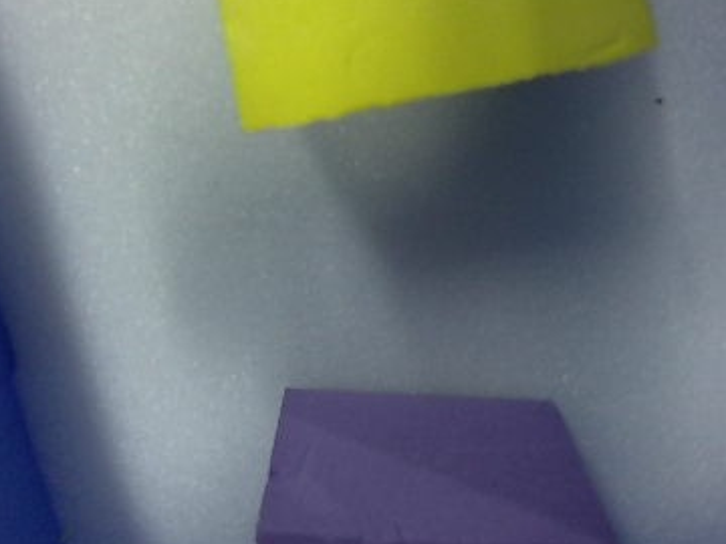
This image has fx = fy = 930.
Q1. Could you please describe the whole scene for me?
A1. A pale grey surface is seen up close, with a bright yellow straight-edged object at the top and a purple angular one at the bottom. Part of something deep blue shows at the lower left edge. Soft shadows fall across the surface, the darkest lying just below the yellow object.

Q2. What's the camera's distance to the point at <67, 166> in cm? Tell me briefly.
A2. Roughly 19.1 cm from the viewpoint.

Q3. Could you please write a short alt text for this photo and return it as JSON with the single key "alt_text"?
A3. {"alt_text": "Close-up of a yellow object and a purple object on a pale grey surface, with a blue shape at the left edge and soft shadows."}

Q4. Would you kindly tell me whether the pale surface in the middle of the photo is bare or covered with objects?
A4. Bare, apart from shadows and a tiny dark speck.

